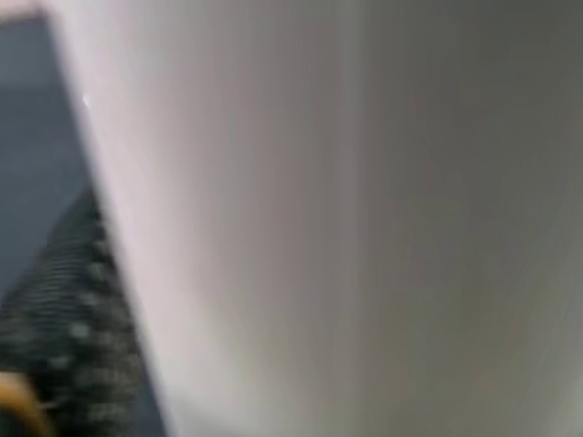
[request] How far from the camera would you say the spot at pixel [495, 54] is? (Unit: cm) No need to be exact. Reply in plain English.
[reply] The camera is separated from the spot at pixel [495, 54] by 5 centimeters.
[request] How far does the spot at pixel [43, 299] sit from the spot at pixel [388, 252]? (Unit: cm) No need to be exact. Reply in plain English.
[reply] In the real scene, the spot at pixel [388, 252] and the spot at pixel [43, 299] are separated by 4 centimeters, point to point.
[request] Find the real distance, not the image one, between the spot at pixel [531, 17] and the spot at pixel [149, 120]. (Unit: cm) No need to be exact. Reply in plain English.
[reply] Between the spot at pixel [531, 17] and the spot at pixel [149, 120], the distance is 3 centimeters.
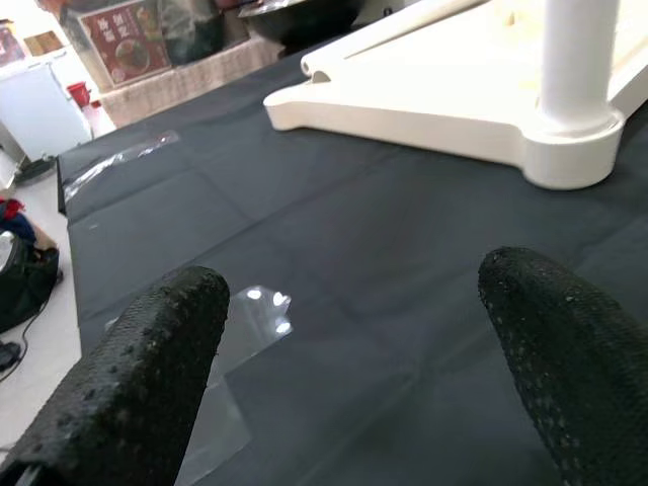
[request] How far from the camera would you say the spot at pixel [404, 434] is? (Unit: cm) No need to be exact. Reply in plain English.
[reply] The camera is separated from the spot at pixel [404, 434] by 17 centimeters.
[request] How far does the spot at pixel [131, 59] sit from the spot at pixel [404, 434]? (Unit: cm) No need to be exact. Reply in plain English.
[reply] In the real scene, the spot at pixel [404, 434] and the spot at pixel [131, 59] are separated by 120 centimeters, point to point.
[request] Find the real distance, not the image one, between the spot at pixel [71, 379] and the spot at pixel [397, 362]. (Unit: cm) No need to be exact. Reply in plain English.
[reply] Between the spot at pixel [71, 379] and the spot at pixel [397, 362], the distance is 17 centimeters.
